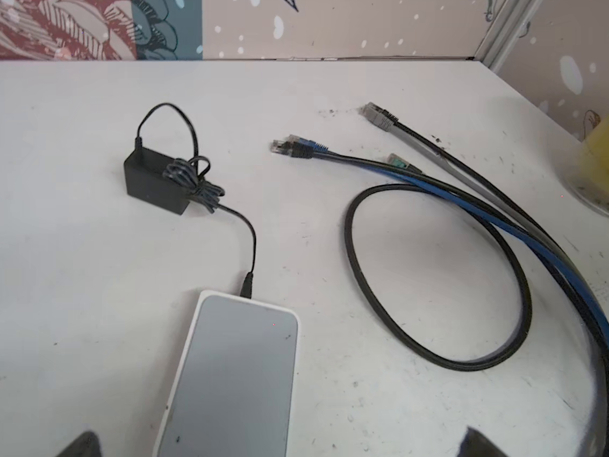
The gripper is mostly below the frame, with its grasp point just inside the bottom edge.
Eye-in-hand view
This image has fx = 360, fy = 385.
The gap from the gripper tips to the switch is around 12 cm.
